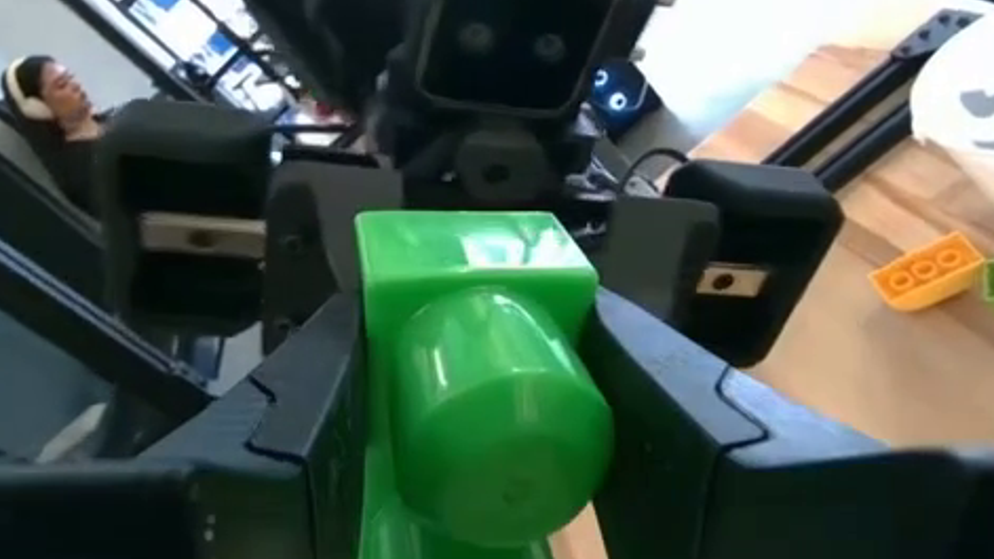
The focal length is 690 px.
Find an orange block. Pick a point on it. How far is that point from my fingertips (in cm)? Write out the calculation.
Where the fingertips would meet: pixel (482, 328), depth ≈ 10.9 cm
Orange block: pixel (935, 273), depth ≈ 47.6 cm
Ahead = object depth - fingertip depth = 47.6 - 10.9 = 36.7 cm
Right of the fingertips ≈ 35.4 cm
Down from the fingertips ≈ 2.5 cm
Straight-line distance = √(ahead² + right² + down²) = √(36.7² + 35.4² + 2.5²) = 51.1 cm
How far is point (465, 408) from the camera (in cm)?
7.5
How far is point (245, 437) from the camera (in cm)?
6.2
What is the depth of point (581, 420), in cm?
7.7
